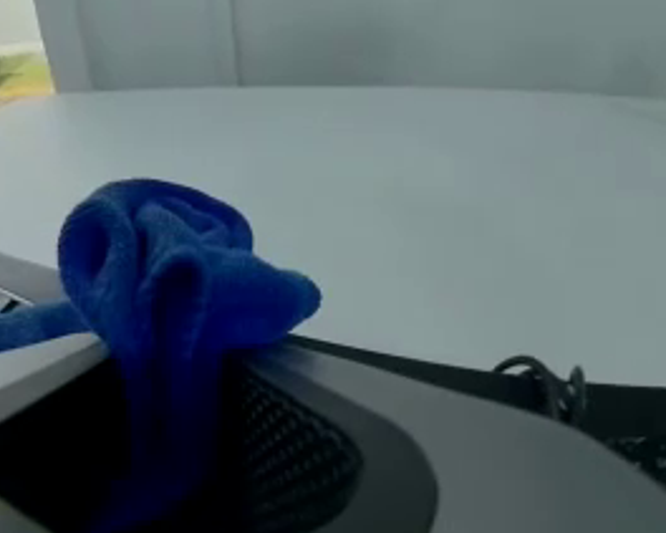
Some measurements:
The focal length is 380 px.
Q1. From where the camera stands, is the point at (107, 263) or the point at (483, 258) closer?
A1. point at (107, 263)

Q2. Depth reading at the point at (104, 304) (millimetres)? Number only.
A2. 84

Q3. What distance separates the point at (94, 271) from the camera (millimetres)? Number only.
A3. 88

